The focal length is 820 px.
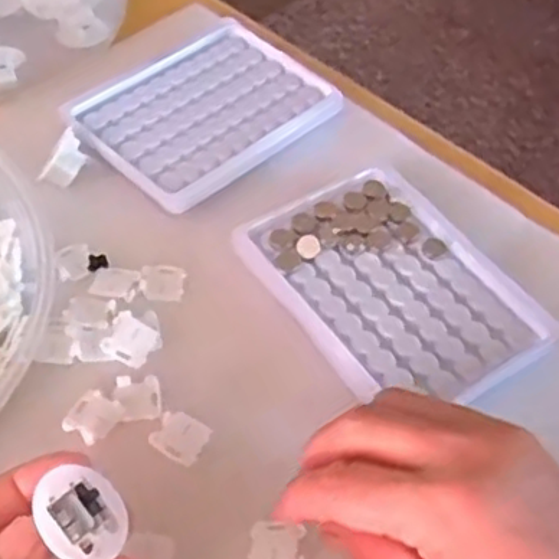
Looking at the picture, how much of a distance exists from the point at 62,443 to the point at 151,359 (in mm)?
54

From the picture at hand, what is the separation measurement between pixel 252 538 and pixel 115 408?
8.1 cm

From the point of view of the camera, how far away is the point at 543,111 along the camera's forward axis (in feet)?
5.524

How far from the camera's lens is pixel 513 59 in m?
1.747

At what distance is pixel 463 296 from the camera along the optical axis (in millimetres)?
389

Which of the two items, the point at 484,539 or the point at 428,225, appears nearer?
the point at 484,539

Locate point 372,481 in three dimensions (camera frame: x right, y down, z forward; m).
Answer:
(0.030, 0.066, 0.268)

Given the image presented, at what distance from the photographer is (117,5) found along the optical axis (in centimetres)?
50.6

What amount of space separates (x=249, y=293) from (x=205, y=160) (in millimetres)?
86

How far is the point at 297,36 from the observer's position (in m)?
1.832

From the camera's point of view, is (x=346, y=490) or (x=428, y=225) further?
(x=428, y=225)

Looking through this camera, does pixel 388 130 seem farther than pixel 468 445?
Yes

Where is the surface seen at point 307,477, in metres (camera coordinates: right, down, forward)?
(0.010, 0.069, 0.285)

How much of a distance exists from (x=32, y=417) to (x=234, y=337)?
0.309ft

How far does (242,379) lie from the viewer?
1.177 feet

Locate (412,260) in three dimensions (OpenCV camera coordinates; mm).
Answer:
(64, -9, 397)

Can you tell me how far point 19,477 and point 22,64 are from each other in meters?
0.290

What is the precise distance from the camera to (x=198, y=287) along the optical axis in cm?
38.9

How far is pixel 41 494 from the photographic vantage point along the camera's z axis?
247 millimetres

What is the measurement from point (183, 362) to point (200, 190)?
0.316 ft

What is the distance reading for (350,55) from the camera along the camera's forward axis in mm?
1727

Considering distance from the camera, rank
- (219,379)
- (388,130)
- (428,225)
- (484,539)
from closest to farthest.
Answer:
(484,539) → (219,379) → (428,225) → (388,130)

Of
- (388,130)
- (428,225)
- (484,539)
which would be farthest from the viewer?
(388,130)
